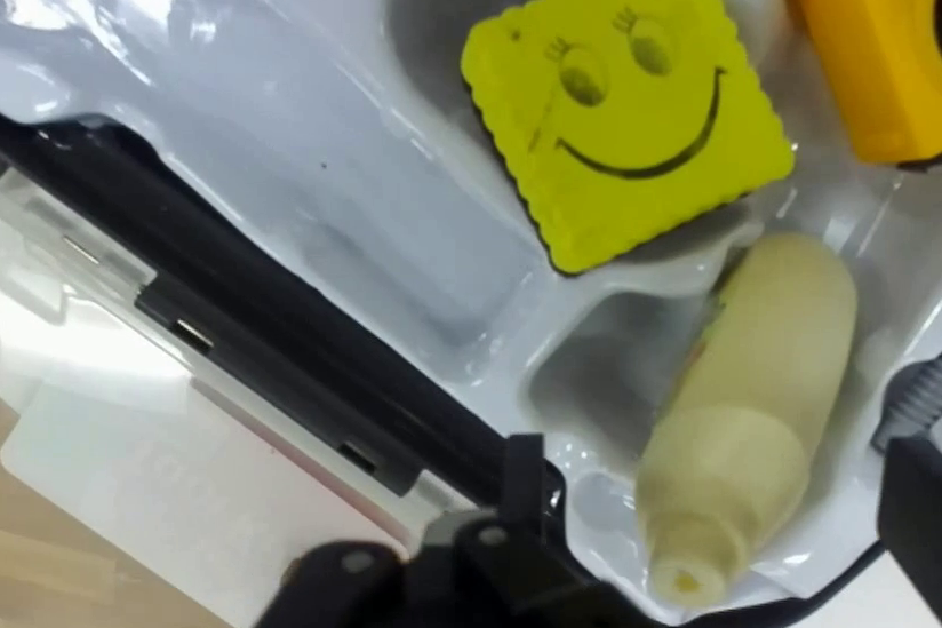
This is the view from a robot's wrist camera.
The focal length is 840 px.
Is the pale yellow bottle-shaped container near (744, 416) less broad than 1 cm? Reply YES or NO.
NO.

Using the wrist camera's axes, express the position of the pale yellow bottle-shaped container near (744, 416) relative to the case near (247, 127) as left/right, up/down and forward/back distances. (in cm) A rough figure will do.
Right: 10 cm, down: 6 cm and back: 2 cm.

